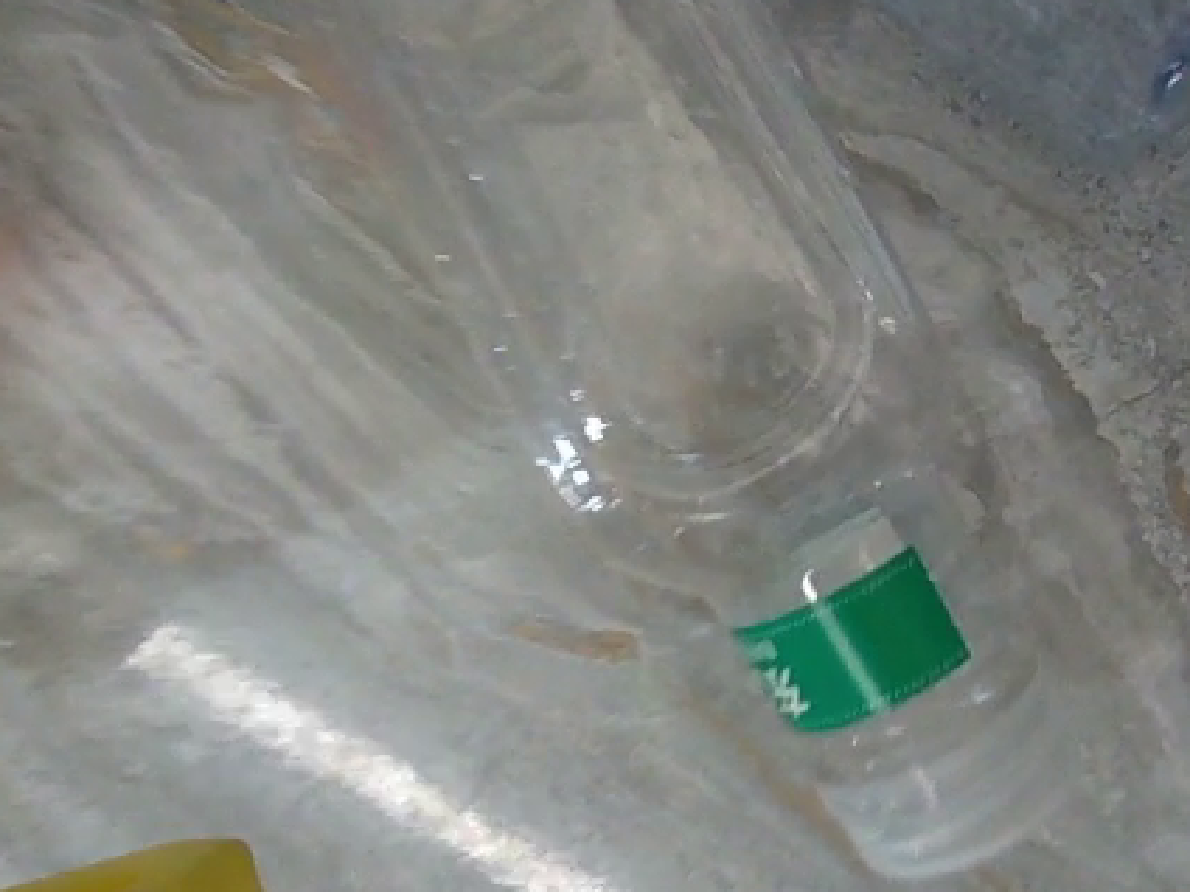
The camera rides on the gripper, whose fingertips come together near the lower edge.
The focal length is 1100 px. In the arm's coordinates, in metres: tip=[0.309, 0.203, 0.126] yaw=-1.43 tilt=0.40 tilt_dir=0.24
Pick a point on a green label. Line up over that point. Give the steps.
Green label: at (848, 657)
Spot straight below the gripper: (758, 692)
Gap right in the image ≈ 0.013 m
Gap up in the image ≈ 0.006 m
Image right, in the arm's axes = (cos(yaw), sin(yaw)) = (cos(-1.43), sin(-1.43)) = (0.140, -0.990)
Image up, in the arm's axes = (-sin(yaw), cos(yaw)) = (0.990, 0.140)
Move = gap right * image right + gap up * image up = 0.013 * (0.140, -0.990) + 0.006 * (0.990, 0.140) = (0.008, -0.012) m
New position = tip + move = (0.309, 0.203) + (0.008, -0.012) = (0.317, 0.191) m
Length of the move = sqrt(0.008^2 + (-0.012)^2) = 0.014 m
Lined up to begin with (within 0.02 m)? 0.014 < 0.02, so yes
